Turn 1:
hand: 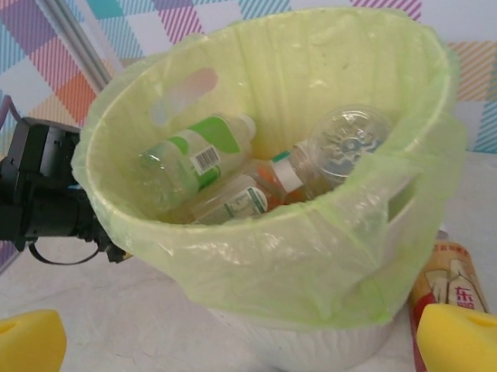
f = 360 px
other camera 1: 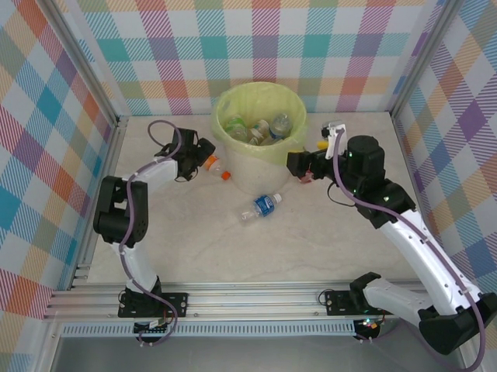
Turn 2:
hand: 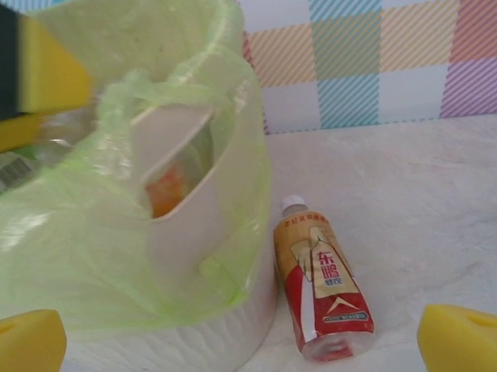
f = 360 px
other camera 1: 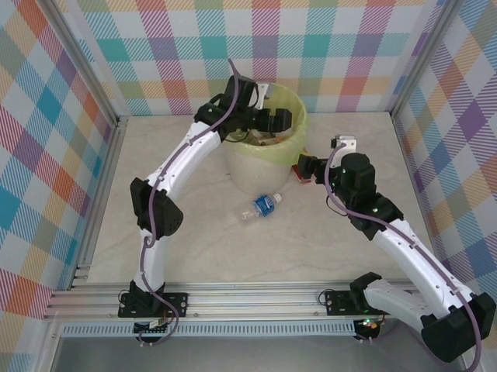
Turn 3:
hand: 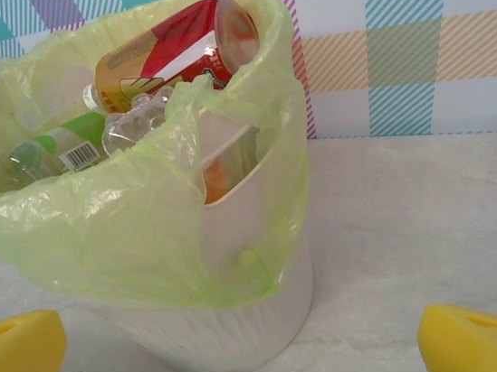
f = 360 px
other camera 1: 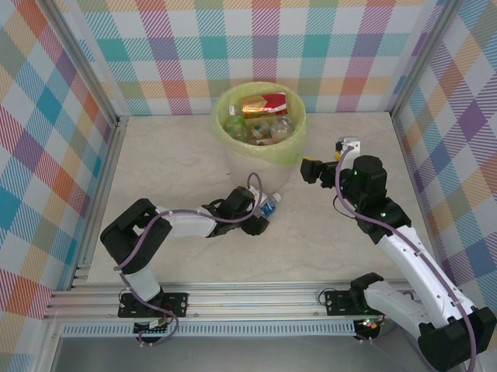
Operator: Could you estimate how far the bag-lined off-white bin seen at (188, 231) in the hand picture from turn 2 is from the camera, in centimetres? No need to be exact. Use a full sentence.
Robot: The bag-lined off-white bin seen at (188, 231) in the hand picture from turn 2 sits about 19 cm away.
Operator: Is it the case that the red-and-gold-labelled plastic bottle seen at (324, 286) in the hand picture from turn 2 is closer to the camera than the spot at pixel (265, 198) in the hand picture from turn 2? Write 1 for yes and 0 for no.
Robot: 0
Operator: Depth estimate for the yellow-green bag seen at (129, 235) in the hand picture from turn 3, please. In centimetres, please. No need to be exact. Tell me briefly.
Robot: It's 15 cm away.
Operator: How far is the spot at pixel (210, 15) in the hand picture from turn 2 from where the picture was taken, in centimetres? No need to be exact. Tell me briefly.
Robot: Roughly 24 cm.
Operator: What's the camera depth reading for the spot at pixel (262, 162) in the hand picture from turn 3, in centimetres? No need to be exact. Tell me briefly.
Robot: It's roughly 21 cm from the lens.
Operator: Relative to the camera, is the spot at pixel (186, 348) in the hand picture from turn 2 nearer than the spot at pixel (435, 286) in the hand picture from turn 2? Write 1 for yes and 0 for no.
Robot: 1
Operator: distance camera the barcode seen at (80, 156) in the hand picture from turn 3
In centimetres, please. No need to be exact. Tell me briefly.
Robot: Roughly 29 cm.
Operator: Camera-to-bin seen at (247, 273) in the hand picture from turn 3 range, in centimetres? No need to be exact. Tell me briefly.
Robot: 23 cm from the camera.
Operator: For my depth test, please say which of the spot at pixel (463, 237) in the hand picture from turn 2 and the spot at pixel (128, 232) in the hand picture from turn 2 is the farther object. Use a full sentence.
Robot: It would be the spot at pixel (463, 237) in the hand picture from turn 2.
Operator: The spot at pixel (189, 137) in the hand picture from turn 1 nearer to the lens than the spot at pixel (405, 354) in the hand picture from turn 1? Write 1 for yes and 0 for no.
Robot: 1
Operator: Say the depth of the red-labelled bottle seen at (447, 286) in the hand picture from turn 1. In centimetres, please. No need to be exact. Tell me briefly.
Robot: It's about 36 cm away.
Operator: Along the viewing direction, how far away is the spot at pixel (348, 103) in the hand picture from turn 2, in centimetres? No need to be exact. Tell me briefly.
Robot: Maybe 55 cm.
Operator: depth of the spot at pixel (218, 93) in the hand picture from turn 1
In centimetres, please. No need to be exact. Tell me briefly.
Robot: Maybe 39 cm.
